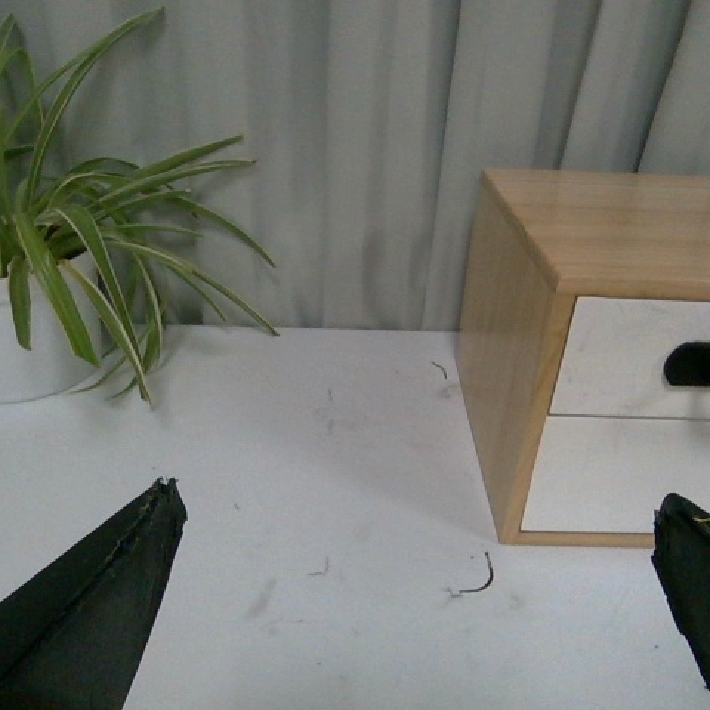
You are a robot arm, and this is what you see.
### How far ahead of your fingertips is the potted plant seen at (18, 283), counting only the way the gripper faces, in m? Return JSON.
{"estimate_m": 0.313}

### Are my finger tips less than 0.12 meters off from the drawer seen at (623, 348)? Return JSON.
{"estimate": false}

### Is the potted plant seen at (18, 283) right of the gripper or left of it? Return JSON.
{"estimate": "left"}

